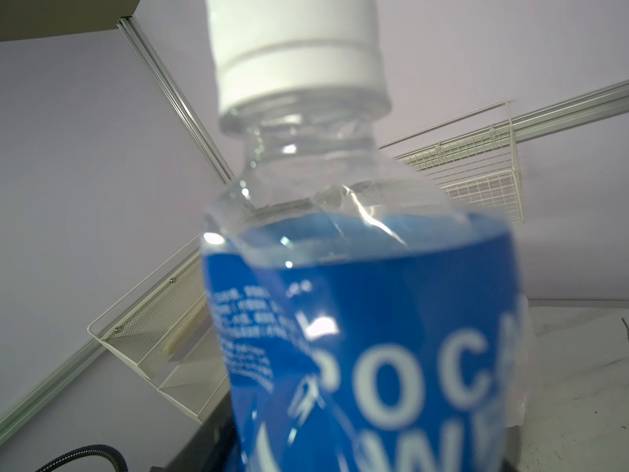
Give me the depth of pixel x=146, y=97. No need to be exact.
72 centimeters
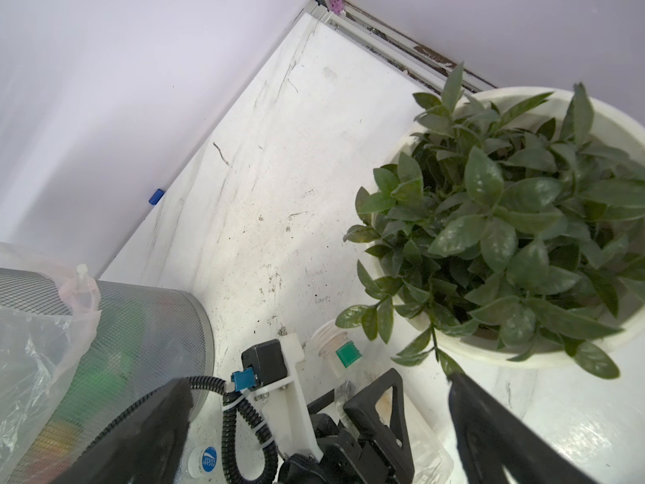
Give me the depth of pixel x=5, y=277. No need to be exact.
23 centimeters
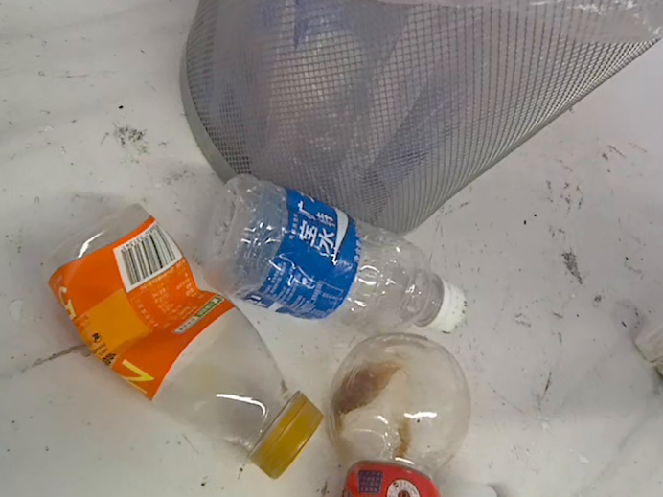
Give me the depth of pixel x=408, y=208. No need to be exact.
40 centimeters
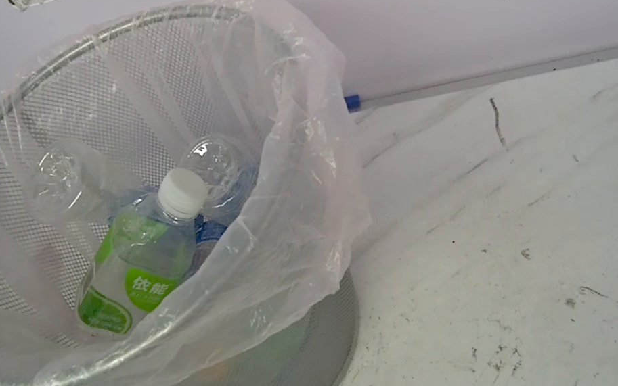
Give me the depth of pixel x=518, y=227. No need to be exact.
47 centimeters
